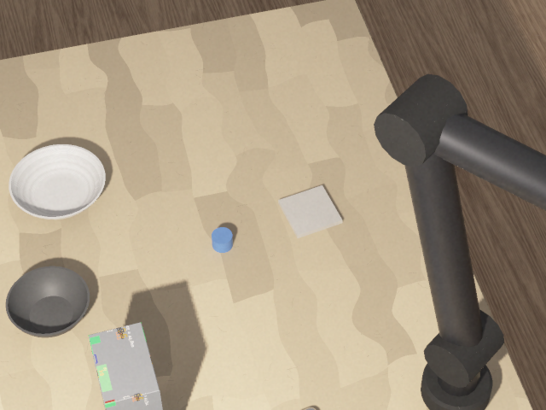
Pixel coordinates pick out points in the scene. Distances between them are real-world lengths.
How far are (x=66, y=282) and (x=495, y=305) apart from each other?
1080mm

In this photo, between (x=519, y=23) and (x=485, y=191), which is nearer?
(x=485, y=191)

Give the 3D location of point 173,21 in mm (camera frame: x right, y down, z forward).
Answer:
(-238, -437, 3077)

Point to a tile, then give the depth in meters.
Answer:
[310, 211], 1.857 meters

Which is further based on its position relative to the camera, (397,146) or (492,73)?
(492,73)

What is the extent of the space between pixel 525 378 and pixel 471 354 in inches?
37.37

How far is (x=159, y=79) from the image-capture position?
2.034 m

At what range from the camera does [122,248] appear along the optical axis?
182.8 cm

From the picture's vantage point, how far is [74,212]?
185.5 cm

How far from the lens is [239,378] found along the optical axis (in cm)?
169.3

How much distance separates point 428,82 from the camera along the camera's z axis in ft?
4.442

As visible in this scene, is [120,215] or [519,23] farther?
[519,23]

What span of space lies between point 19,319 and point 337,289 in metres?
0.435

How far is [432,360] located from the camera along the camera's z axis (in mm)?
1587

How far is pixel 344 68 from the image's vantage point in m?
2.044

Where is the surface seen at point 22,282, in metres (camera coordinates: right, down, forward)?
(-0.341, 0.105, 1.754)

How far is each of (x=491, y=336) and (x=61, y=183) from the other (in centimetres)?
69.2

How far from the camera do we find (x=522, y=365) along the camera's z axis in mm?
2475

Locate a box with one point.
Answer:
(125,369)
